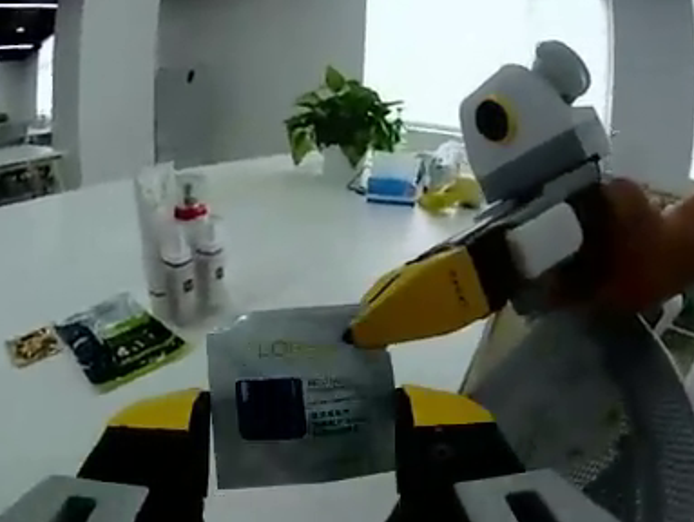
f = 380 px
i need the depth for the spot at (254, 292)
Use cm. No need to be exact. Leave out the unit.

51

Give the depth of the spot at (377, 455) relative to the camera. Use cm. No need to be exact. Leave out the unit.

11

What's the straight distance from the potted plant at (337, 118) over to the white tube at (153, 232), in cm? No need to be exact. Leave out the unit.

89

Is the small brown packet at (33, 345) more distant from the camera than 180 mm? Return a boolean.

True

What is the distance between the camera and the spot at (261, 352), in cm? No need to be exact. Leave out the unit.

12

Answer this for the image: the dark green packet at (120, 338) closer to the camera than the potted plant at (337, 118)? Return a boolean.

True

